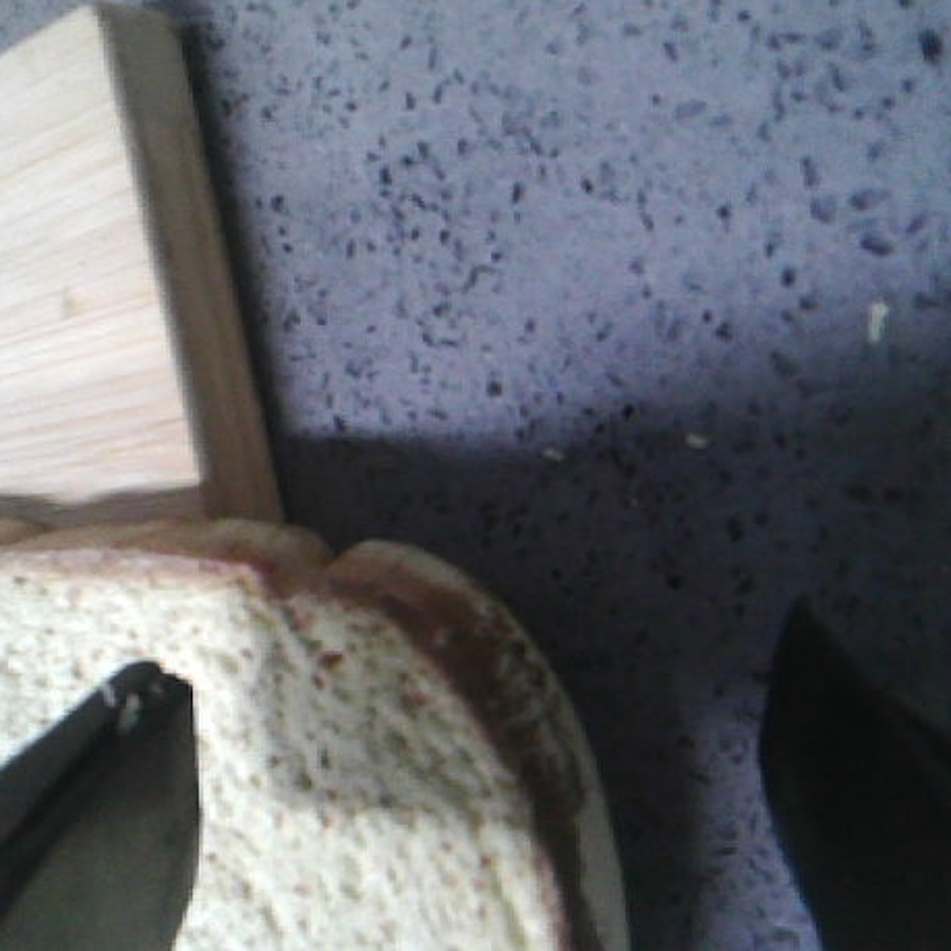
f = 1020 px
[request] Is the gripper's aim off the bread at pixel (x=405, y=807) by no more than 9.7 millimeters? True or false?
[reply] false
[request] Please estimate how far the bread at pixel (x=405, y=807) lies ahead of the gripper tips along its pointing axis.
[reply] roughly 9 millimeters
